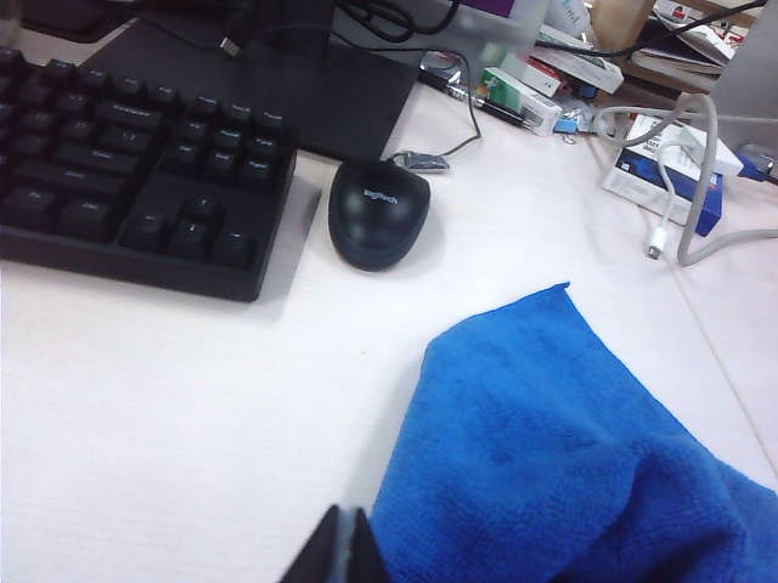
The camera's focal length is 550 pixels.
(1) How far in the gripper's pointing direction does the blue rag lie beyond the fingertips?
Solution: 69 mm
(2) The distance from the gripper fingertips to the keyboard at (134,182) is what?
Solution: 243 mm
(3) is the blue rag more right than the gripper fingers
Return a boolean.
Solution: true
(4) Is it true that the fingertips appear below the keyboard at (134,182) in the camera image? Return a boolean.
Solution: true
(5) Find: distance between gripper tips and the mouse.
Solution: 243 mm
